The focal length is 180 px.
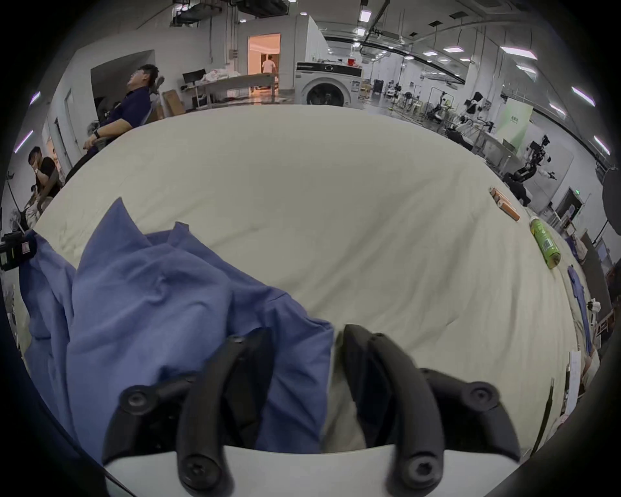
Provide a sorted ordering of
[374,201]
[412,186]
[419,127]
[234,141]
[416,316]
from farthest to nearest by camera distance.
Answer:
1. [419,127]
2. [234,141]
3. [412,186]
4. [374,201]
5. [416,316]

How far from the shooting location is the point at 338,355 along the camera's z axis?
0.10 m

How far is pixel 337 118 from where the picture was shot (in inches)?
17.07

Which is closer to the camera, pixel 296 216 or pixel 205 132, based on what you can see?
pixel 296 216

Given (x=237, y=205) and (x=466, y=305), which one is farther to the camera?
(x=237, y=205)

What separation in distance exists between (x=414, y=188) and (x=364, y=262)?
0.529 feet

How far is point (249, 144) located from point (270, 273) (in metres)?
0.26

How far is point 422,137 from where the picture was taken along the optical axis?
450 mm

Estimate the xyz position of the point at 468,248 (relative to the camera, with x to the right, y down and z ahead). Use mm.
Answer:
(181, 0, 160)

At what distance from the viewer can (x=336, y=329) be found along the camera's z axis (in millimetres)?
107

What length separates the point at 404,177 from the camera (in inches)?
9.32

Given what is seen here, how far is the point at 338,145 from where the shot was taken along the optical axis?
287 millimetres

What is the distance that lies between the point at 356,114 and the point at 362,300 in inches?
25.93

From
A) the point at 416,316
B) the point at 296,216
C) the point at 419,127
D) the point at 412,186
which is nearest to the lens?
the point at 416,316

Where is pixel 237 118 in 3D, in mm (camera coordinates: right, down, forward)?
(-213, -382, 422)

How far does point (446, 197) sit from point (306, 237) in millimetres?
227

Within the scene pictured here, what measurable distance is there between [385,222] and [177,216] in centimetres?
21.6

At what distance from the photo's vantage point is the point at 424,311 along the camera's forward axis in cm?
11.7

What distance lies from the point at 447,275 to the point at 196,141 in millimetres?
485

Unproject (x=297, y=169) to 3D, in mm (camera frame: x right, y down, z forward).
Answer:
(-17, -103, 222)

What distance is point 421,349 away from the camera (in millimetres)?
100

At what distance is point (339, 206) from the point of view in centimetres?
18.0
